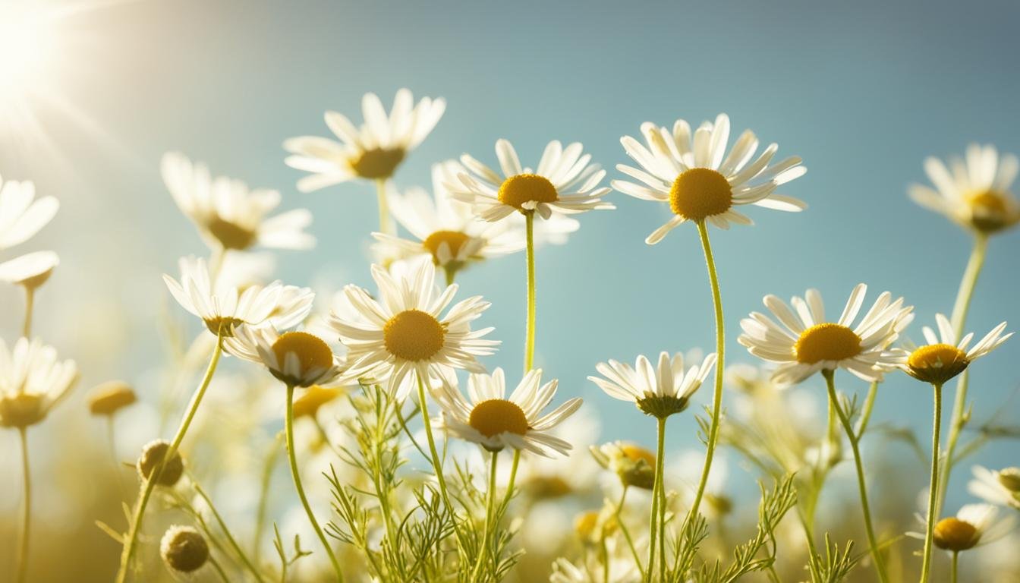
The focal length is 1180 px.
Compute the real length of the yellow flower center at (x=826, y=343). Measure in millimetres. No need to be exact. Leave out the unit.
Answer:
12
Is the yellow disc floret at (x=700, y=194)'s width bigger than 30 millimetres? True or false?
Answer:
False
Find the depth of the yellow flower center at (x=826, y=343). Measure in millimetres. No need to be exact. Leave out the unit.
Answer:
207
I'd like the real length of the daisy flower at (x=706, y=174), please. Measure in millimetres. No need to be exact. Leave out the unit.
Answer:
35
